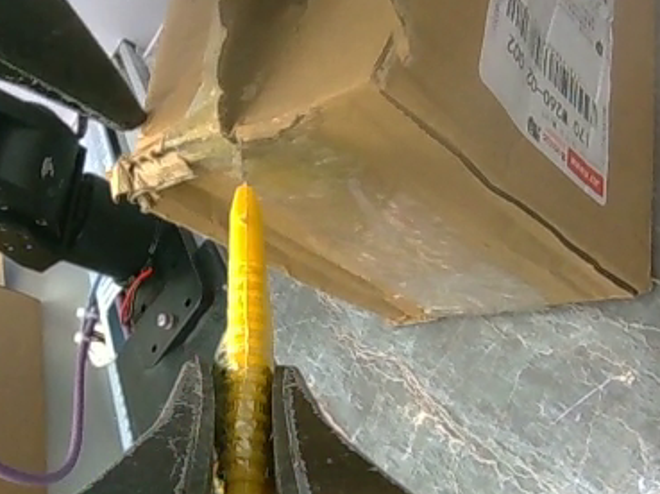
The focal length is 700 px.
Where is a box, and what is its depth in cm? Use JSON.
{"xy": [435, 124], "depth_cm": 15.6}
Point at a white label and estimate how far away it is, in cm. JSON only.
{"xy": [546, 52], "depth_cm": 19.0}
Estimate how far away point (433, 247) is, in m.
0.218
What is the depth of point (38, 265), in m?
0.449
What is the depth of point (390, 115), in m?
0.154
